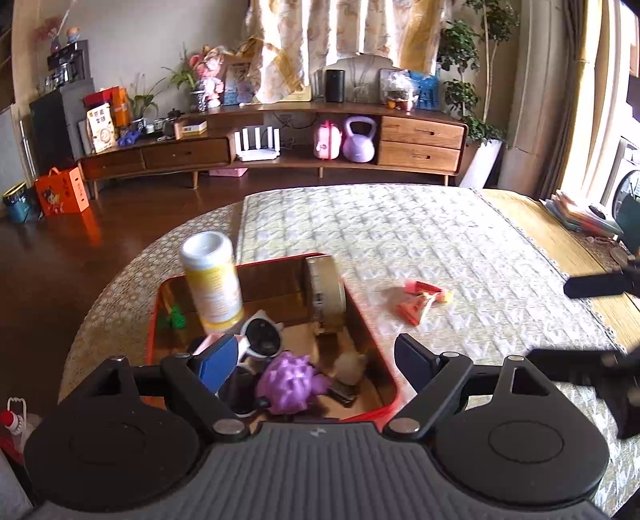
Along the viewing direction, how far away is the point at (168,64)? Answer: Approximately 1.44m.
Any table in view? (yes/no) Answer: yes
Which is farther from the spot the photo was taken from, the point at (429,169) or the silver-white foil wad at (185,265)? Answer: There isn't a silver-white foil wad in this view.
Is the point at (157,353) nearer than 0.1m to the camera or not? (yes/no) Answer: no
